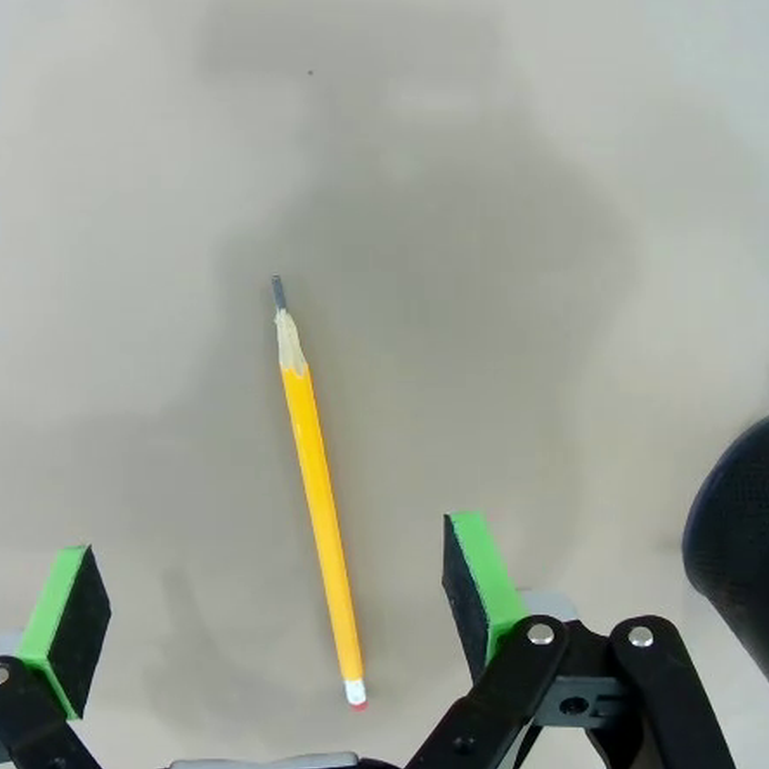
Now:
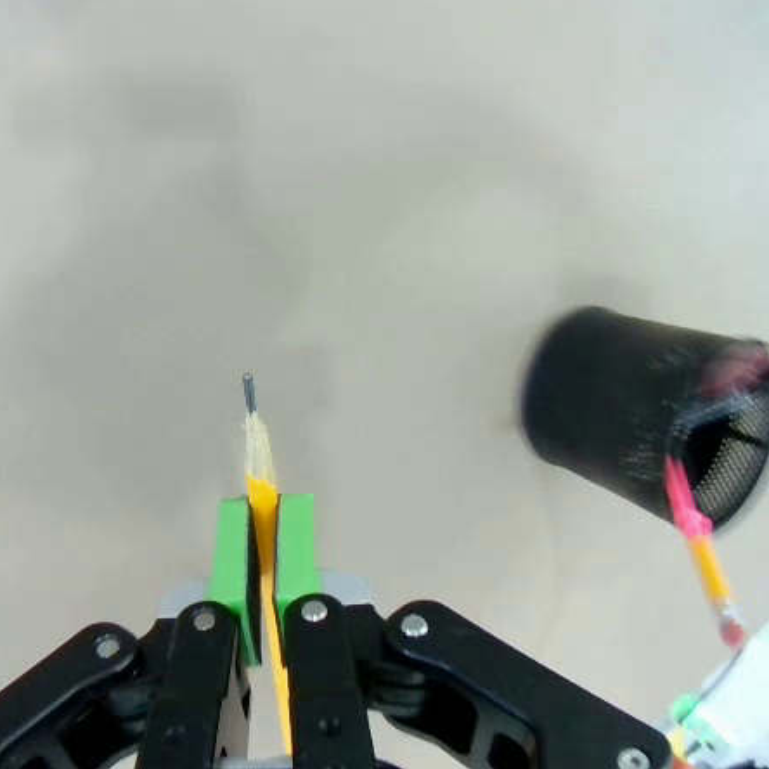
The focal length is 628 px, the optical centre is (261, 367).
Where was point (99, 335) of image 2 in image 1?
[156, 356]
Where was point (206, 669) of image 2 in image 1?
on the gripper
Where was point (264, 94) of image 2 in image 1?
[420, 55]
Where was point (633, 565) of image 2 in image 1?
[750, 712]
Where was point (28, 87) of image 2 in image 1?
[91, 20]
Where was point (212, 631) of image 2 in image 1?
on the gripper
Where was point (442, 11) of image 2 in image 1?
out of view
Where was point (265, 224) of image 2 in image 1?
[400, 242]
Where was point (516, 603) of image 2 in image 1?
hidden
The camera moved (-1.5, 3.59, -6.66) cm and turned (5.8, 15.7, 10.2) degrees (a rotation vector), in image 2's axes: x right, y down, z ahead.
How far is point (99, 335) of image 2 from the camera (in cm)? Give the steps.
Same point in image 1: (156, 356)
Lens distortion: small
Corrected for the turn = (156, 356) rotated by (-5.8, -15.7, -10.2) degrees = (-29, 459)
Parallax in x = -29 - 99 = -128 px
Pixels from centre = -29 - 261 = -290 px
Depth = (focal length · move right - pixels from centre · move ahead) / parallax = (628 · (-1.5) - (-290) · (-6.66)) / (-128) = (-942 - 1931.4) / (-128) = -2873.4 / (-128) = 22.4 cm
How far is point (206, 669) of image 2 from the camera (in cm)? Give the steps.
Same point in image 1: it moves with the camera, so can't triangulate
Estimated depth ≈ 9.4 cm
